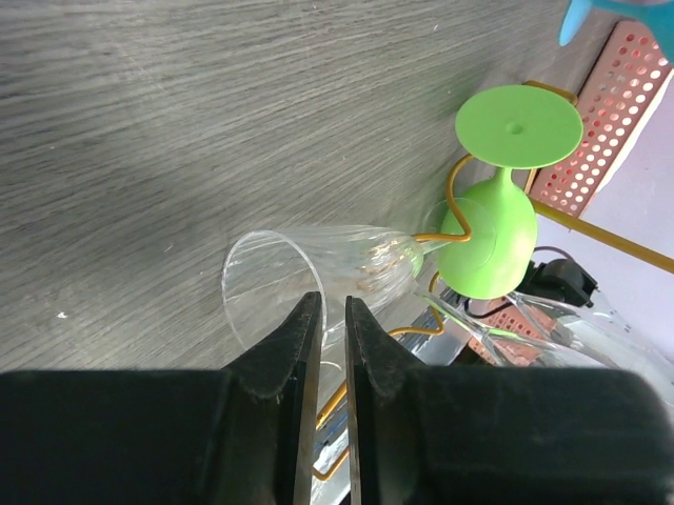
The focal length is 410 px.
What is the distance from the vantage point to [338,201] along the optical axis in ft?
0.700

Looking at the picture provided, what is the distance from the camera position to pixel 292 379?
0.243ft

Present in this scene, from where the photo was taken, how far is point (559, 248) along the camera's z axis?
35.95 inches

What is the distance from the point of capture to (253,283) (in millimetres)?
190

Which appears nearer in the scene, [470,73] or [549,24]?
[470,73]

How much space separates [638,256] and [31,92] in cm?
38.6

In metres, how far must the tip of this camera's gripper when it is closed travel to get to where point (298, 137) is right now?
0.066

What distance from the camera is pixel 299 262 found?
8.17 inches

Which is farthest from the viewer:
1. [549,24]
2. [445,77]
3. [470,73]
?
[549,24]

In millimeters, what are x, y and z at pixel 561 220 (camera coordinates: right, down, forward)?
(194, -29, 354)

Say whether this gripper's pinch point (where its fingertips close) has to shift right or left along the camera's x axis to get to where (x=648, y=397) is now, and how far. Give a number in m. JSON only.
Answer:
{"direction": "right", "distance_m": 0.028}

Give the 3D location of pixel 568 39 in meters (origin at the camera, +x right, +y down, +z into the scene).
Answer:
(0.216, -0.202, 0.383)

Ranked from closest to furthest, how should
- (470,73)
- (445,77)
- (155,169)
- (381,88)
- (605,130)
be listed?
(155,169) < (381,88) < (445,77) < (470,73) < (605,130)

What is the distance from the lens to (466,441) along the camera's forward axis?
31mm

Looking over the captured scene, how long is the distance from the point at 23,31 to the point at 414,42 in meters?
0.157

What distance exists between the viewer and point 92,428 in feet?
0.103

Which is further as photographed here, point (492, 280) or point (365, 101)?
point (492, 280)

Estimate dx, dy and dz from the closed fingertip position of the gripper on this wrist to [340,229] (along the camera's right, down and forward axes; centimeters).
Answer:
(0.4, -3.0, 8.0)

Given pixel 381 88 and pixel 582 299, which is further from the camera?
pixel 582 299

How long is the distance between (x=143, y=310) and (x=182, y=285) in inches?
0.64

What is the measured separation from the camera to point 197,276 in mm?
160

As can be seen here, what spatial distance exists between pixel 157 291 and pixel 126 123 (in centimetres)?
6.3

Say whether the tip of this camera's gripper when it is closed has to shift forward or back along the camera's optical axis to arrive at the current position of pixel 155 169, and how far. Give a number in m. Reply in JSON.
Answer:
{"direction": "back", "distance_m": 0.028}

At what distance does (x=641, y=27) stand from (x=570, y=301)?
0.361 m

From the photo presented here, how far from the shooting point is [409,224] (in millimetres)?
313

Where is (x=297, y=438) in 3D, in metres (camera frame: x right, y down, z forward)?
(-0.008, 0.035, 0.078)

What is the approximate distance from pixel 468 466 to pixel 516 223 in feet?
1.024
